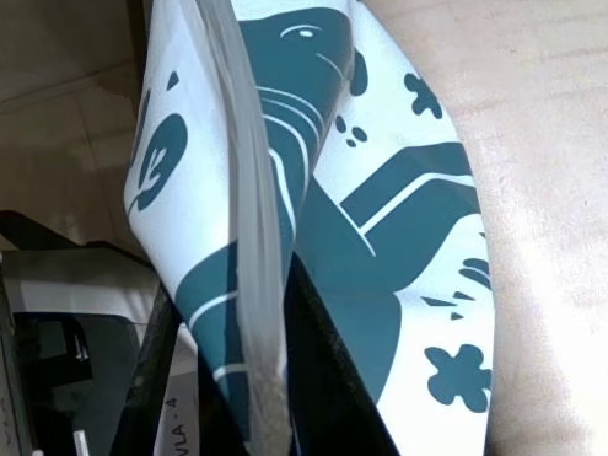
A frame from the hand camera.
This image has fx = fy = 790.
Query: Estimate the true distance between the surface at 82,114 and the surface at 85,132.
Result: 0.03 m
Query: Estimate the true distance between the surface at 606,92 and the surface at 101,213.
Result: 0.94 m
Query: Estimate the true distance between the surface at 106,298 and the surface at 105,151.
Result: 0.44 m
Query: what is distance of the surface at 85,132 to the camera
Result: 1.24 m
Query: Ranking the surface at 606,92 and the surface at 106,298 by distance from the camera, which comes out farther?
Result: the surface at 106,298
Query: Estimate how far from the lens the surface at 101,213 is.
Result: 1.19 m
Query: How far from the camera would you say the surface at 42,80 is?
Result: 1.28 m
